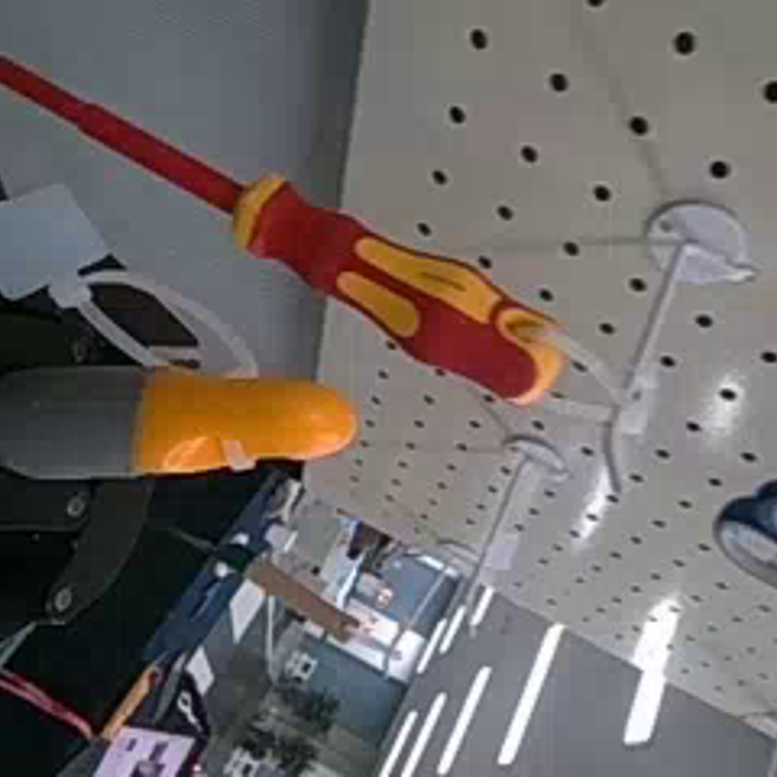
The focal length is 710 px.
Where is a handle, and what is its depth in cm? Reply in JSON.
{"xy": [425, 296], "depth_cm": 18.9}
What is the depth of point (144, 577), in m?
1.484
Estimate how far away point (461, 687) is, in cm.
359.6
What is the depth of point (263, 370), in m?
0.509
